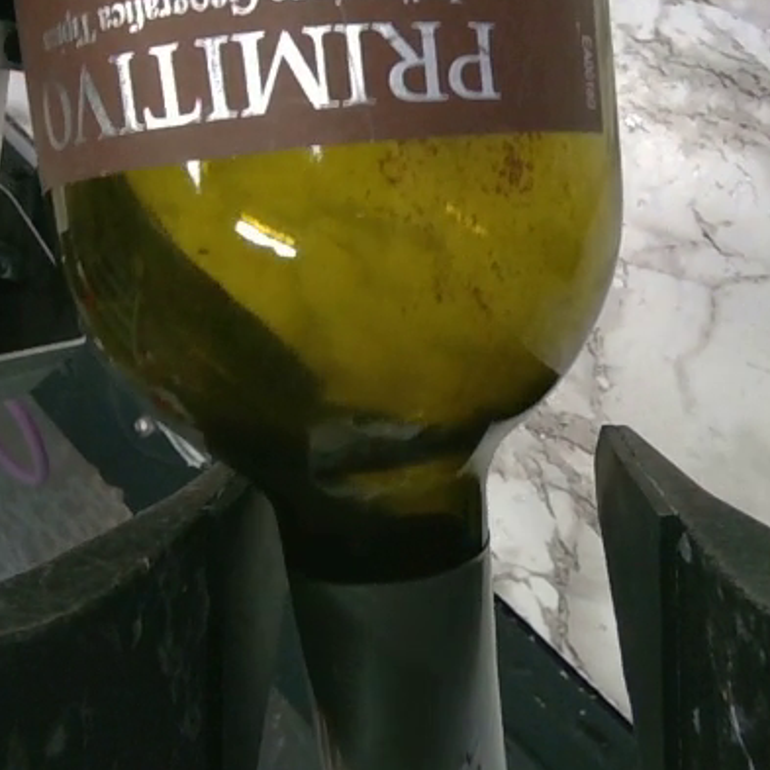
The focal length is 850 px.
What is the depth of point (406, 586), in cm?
10.7
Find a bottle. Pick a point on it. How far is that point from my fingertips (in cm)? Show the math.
Where the fingertips would meet: pixel (452, 440), depth ≈ 14.9 cm
Bottle: pixel (314, 28), depth ≈ 7.8 cm
Ahead = object depth - fingertip depth = 7.8 - 14.9 = -7.1 cm
Right of the fingertips ≈ -1.0 cm
Down from the fingertips ≈ -4.7 cm
Distance = √(ahead² + right² + down²) = √((-7.1)² + (-1.0)² + (-4.7)²) = 8.6 cm
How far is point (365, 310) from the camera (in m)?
0.083
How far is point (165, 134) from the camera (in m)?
0.081
